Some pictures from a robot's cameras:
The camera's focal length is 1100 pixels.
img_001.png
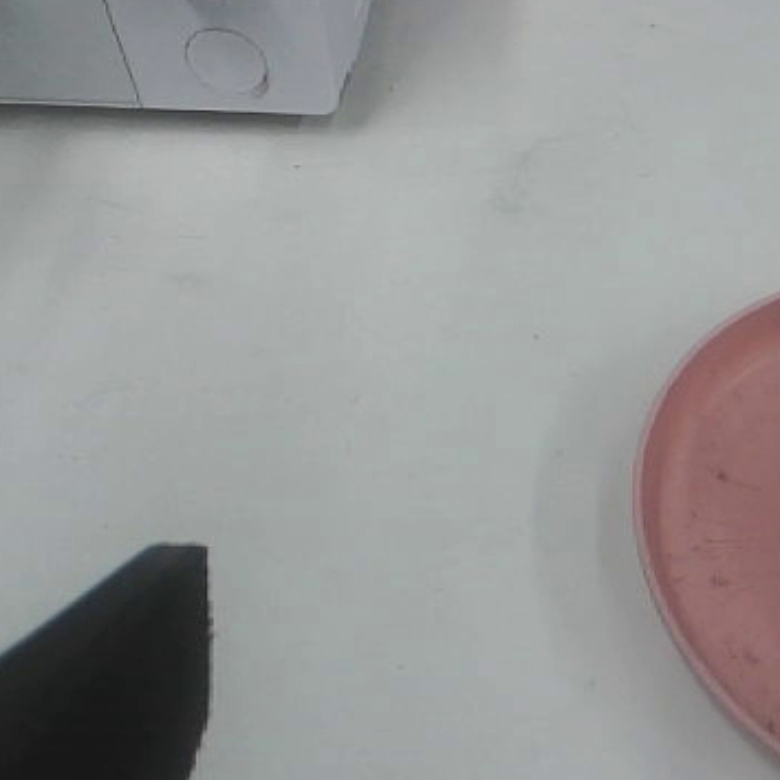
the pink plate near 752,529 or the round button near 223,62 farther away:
the round button
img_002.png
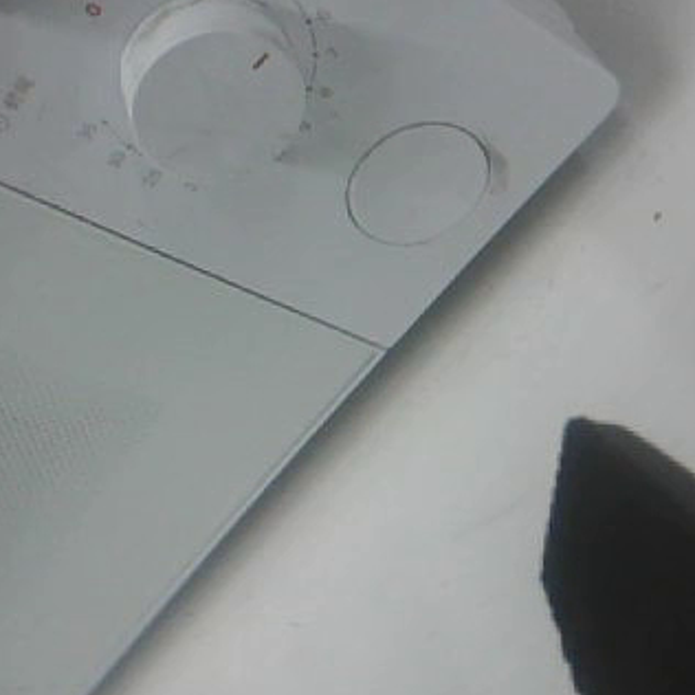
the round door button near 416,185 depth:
26.3 centimetres
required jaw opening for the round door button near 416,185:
3.4 centimetres
